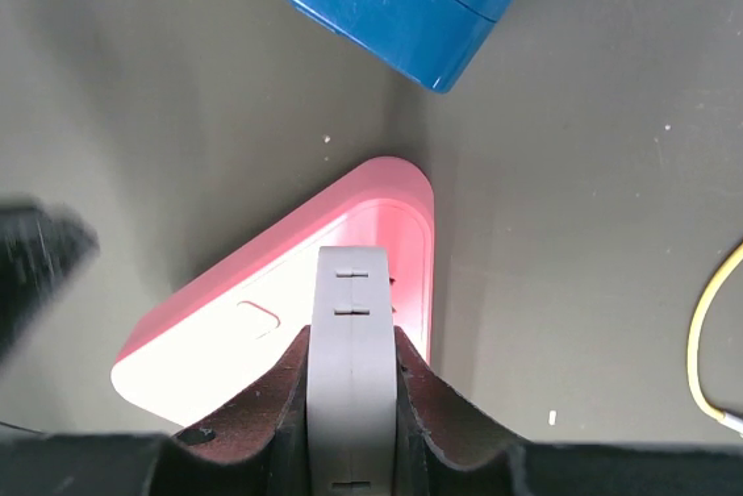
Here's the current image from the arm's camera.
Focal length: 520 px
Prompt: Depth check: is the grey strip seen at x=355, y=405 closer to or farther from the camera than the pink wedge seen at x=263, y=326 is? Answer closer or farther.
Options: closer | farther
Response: closer

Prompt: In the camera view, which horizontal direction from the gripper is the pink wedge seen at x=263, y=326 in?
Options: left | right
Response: left

